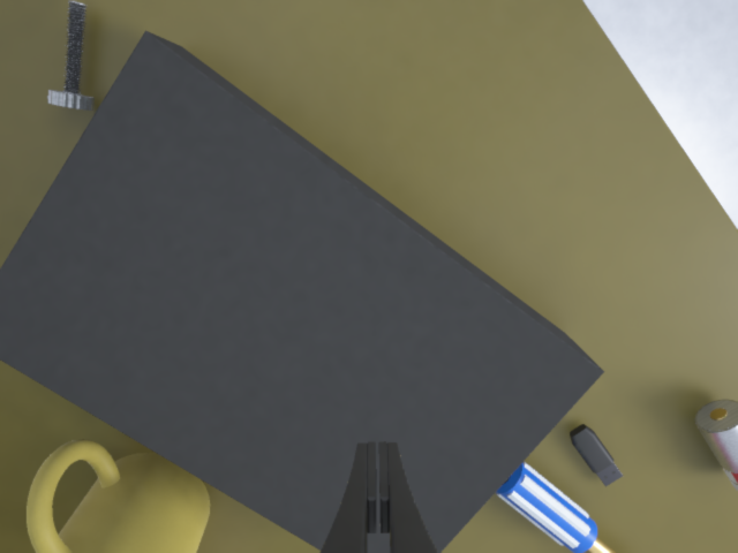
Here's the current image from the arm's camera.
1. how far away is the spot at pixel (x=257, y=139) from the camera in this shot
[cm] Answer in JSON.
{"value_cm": 23.7}
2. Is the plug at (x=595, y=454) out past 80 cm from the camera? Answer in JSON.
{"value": false}
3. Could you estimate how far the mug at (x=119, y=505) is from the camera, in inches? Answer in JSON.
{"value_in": 11.2}
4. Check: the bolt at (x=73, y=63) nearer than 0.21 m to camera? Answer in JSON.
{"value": false}
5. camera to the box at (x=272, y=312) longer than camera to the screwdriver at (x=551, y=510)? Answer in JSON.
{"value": false}
